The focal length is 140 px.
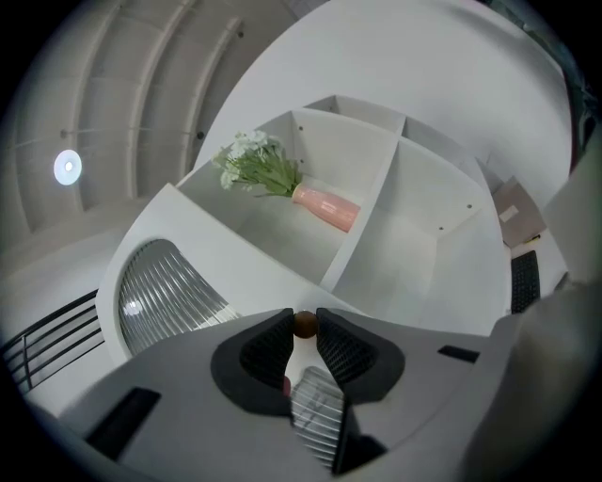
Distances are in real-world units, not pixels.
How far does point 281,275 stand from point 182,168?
15.648ft

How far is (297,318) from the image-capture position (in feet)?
0.333

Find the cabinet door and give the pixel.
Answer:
[169,292]

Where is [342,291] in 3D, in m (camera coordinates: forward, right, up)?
(0.351, 0.106, -0.138)

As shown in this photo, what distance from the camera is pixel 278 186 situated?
260mm

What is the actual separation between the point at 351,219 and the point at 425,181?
0.287 meters

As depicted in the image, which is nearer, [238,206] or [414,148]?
[414,148]

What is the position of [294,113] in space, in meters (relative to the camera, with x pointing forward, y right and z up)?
(0.344, -0.022, 0.378)

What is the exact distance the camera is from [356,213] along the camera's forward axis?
0.230 metres

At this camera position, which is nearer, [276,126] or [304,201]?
[304,201]

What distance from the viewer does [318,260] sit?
0.390 meters

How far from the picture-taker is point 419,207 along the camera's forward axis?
366 mm

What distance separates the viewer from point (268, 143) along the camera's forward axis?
10.14 inches

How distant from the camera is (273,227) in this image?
0.441 metres

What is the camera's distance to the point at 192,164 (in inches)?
113.69

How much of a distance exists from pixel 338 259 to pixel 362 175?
1.221 feet

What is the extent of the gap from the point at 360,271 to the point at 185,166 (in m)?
4.758

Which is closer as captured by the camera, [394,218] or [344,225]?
[344,225]

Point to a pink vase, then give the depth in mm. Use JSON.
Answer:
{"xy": [324, 207], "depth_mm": 254}
